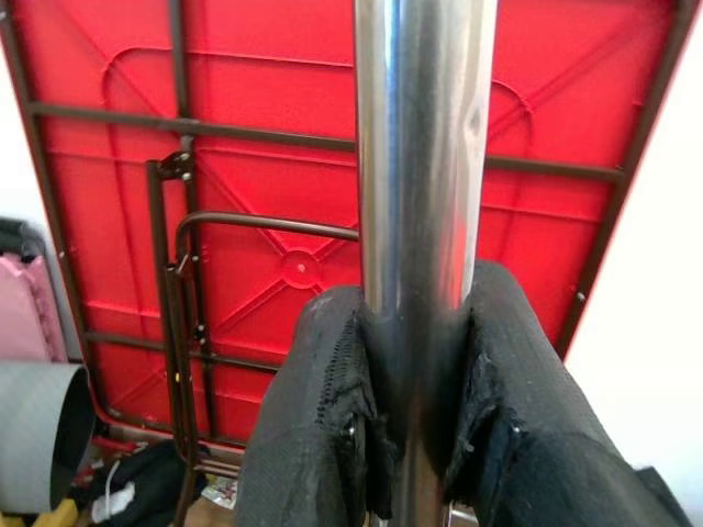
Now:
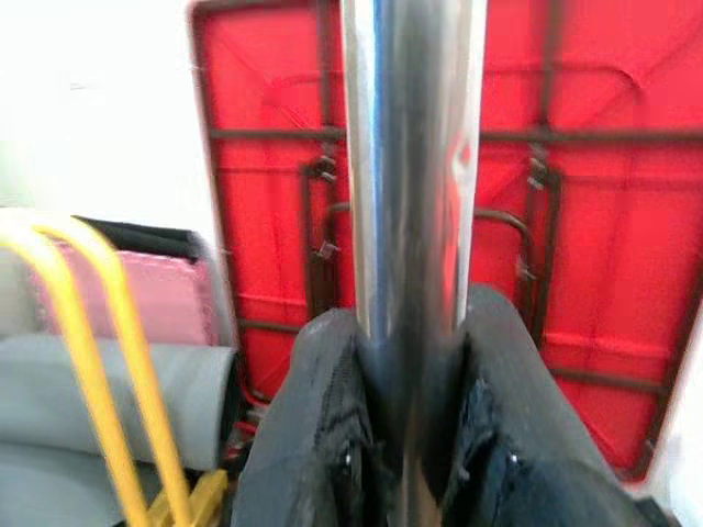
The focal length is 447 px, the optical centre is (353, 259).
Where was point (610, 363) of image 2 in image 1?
hidden
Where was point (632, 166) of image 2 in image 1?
[519, 195]
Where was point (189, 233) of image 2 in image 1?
[21, 225]
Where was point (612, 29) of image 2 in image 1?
[506, 42]
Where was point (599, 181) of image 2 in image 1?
[485, 206]
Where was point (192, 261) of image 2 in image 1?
[26, 260]
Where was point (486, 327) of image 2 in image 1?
on the gripper
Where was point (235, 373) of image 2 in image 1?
[81, 393]
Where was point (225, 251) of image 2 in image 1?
[64, 253]
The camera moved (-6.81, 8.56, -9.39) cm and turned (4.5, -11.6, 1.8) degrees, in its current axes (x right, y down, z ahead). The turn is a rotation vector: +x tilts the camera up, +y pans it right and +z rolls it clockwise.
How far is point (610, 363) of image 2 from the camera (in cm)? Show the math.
Same point in image 1: hidden, so can't triangulate
Depth by eye ≈ 79.5 cm
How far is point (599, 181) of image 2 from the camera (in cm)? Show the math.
Same point in image 1: (485, 206)
Lens distortion: small
Without the rotation = (485, 206) rotated by (-4.5, 11.6, -1.8) degrees = (588, 233)
Shift in y = 233 − 181 = 52 px
Pixels from centre = 233 − 259 = -26 px
Depth = (focal length × move down − pixels from centre × move ahead) / shift = (447 × 8.56 − (-26) × (-9.39)) / 52 = (3826.32 − 244.14) / 52 = 3582.18 / 52 = 68.9 cm
